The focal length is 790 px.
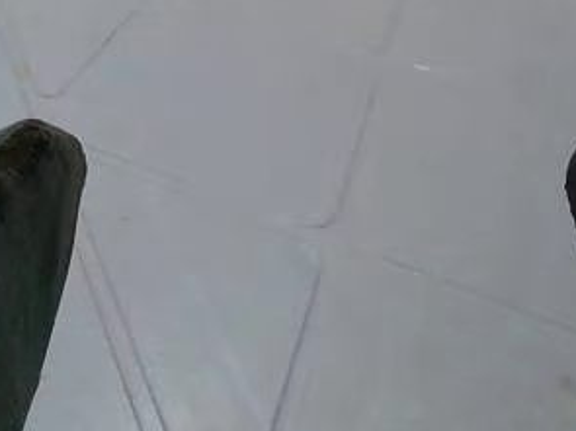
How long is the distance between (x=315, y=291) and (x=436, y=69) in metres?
0.135

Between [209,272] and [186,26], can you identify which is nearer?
[209,272]

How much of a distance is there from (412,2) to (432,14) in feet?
0.041

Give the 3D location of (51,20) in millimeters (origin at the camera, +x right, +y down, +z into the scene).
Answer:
(-99, -81, 320)

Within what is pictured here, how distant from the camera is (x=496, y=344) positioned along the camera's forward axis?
217 mm

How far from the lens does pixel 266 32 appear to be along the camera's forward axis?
329 mm

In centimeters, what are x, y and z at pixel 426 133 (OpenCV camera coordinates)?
(5.0, -3.0, 28.6)

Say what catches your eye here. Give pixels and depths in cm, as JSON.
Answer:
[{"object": "pale blue table", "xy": [453, 82], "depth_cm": 31.3}]

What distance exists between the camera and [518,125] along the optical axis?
295 mm

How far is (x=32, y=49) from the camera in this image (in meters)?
0.302

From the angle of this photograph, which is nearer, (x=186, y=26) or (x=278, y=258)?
(x=278, y=258)

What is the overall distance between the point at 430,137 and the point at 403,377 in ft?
0.348

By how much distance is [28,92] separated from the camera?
11.02 inches

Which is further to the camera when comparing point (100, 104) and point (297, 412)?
point (100, 104)

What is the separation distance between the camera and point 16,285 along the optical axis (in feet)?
0.263

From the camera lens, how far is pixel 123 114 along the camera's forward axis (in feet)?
0.903

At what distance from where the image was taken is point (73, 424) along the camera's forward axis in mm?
186

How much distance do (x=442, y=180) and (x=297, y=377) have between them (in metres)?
0.096
